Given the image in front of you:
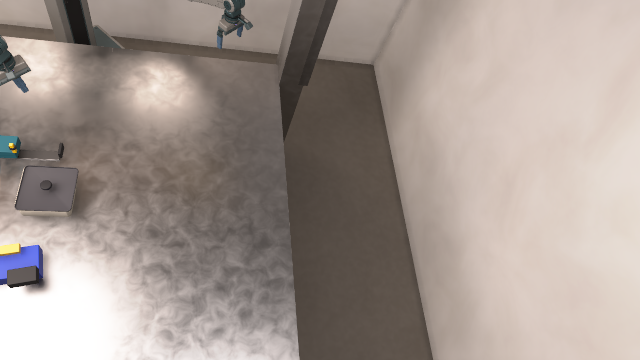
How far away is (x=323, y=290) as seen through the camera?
8.366 ft

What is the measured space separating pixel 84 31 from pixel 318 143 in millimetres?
1470

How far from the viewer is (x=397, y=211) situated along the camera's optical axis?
9.600 ft

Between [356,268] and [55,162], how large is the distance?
1630 millimetres

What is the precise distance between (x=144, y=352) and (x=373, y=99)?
236.7 centimetres

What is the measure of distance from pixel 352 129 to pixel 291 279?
1613 millimetres

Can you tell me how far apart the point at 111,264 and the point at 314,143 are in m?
1.66

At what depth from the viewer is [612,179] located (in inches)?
58.60

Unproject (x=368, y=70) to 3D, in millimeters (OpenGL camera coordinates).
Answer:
(365, 825, -3469)

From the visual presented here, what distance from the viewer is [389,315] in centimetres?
257.8

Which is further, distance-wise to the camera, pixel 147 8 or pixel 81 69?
pixel 147 8

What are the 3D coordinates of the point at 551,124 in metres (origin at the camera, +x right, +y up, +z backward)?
(0.880, 0.211, -1.750)

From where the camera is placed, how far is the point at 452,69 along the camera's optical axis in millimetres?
2435

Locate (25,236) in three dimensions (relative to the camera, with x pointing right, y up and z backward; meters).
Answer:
(-1.013, -0.194, -1.584)

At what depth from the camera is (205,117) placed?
2.00 meters

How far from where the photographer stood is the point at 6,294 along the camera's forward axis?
58.48 inches

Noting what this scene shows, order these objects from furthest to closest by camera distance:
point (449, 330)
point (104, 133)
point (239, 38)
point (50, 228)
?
point (239, 38) > point (449, 330) > point (104, 133) > point (50, 228)

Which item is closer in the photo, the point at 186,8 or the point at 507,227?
the point at 507,227

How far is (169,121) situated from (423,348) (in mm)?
1785

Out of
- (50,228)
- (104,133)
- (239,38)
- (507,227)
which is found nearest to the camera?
(50,228)

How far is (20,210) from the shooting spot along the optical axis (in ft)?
5.16

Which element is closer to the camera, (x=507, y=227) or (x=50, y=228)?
(x=50, y=228)

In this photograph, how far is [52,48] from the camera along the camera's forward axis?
1974 millimetres
